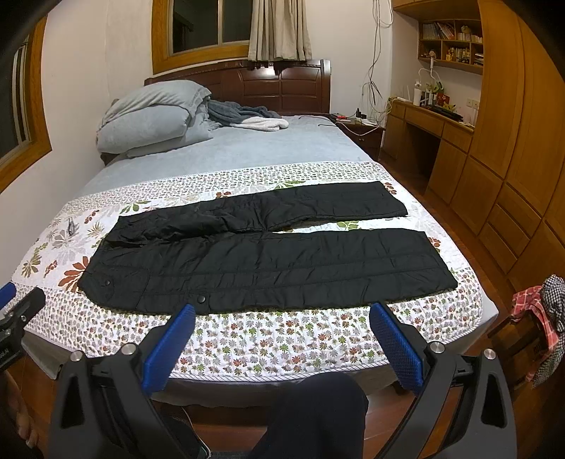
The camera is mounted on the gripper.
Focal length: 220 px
[request] Checking: how far is the pale blue sheet at (247,145) from my camera right now in centimetres? Just the number.
[reply] 112.3
[request] Which is the more faraway one, the surface at (244,65) or the surface at (142,130)?
[reply] surface at (244,65)
[request] Report the depth value at the surface at (165,267). (in centimetres) Just the number.
[reply] 44.3
